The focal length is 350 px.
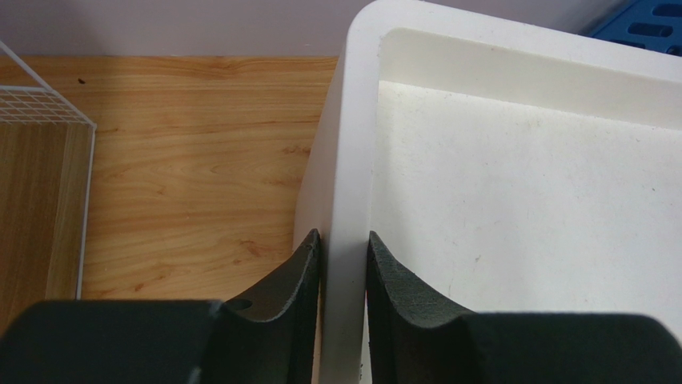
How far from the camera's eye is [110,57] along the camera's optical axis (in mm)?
395

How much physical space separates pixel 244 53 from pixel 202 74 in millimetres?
58

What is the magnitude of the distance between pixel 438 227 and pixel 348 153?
0.244ft

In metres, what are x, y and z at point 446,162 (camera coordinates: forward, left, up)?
(0.190, -0.055, 0.018)

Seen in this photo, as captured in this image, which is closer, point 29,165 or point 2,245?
point 2,245

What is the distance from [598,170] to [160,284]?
1.252 ft

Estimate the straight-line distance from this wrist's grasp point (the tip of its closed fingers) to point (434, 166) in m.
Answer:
0.071

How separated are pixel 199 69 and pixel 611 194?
42.3cm

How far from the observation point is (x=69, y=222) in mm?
332

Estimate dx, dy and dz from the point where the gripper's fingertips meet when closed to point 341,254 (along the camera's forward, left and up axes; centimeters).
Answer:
(-2.3, 0.1, -0.3)

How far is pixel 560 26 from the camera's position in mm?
464

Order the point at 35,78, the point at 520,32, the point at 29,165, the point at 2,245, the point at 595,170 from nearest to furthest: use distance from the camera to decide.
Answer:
the point at 520,32
the point at 595,170
the point at 35,78
the point at 2,245
the point at 29,165

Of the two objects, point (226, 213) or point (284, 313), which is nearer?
point (284, 313)

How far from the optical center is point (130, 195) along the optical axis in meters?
0.361

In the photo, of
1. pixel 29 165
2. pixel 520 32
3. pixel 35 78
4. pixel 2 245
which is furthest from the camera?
pixel 29 165

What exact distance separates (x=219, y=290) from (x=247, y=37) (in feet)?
0.942

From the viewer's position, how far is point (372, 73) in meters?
0.143

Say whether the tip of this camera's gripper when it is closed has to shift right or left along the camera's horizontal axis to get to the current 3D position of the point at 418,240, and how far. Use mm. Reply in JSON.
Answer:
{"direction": "right", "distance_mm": 38}

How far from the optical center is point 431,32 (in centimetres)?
15.4

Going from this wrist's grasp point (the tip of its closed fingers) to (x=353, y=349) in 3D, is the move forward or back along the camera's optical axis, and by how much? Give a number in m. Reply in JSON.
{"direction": "back", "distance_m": 0.028}

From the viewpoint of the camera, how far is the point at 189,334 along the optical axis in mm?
32

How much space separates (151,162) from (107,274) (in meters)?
0.123

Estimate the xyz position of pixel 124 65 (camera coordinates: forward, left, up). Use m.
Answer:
(0.395, 0.257, 0.151)

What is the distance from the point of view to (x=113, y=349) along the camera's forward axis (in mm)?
31

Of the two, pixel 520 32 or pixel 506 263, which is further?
pixel 506 263

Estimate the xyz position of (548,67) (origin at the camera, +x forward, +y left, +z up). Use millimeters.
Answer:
(173, -102, 65)

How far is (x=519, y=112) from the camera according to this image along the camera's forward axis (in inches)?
8.05
